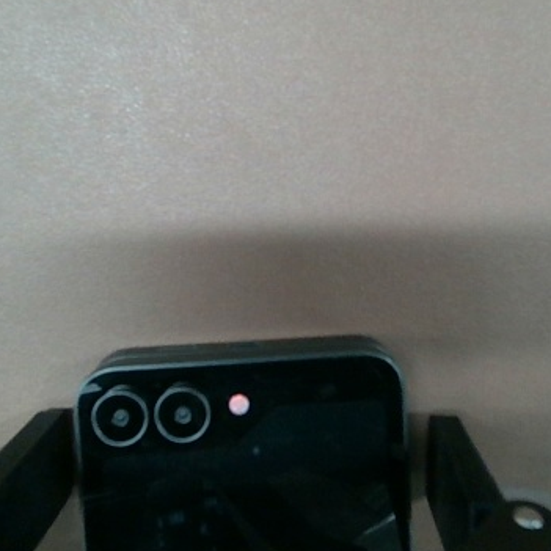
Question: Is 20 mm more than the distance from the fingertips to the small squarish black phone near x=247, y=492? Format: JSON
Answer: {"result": false}

